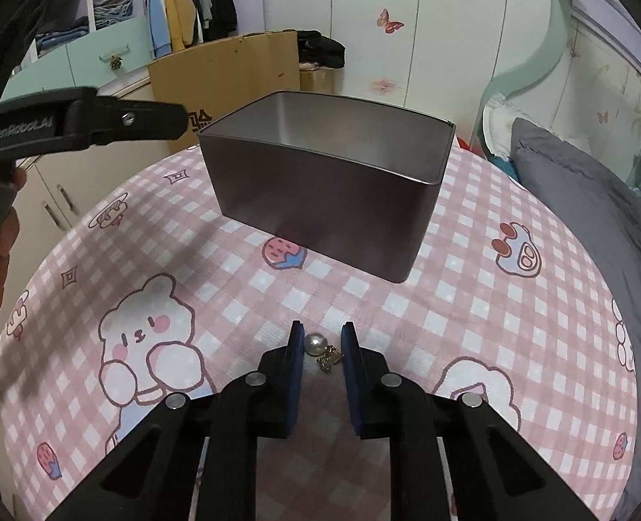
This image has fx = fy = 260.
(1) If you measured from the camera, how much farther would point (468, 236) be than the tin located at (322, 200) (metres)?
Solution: 0.041
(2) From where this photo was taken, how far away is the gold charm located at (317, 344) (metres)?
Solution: 0.121
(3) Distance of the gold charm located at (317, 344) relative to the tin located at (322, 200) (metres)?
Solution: 0.070
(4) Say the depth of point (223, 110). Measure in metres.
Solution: 0.672
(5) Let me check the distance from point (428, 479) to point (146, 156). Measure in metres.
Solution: 1.085
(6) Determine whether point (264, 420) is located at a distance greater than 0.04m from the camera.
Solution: Yes.
